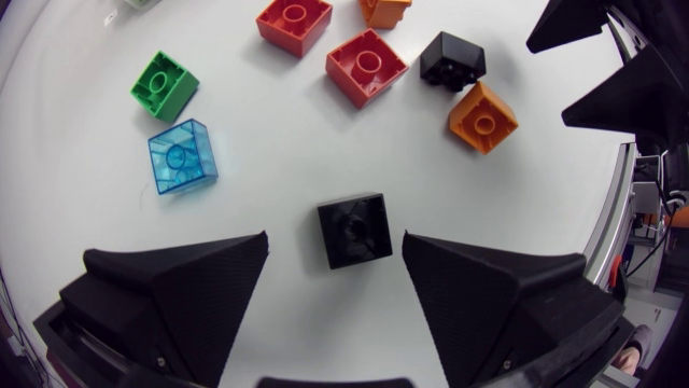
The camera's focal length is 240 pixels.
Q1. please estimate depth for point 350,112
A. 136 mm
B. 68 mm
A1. A

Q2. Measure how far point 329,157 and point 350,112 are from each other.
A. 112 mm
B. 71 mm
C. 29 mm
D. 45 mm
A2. C

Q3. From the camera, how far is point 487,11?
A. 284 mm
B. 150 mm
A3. B

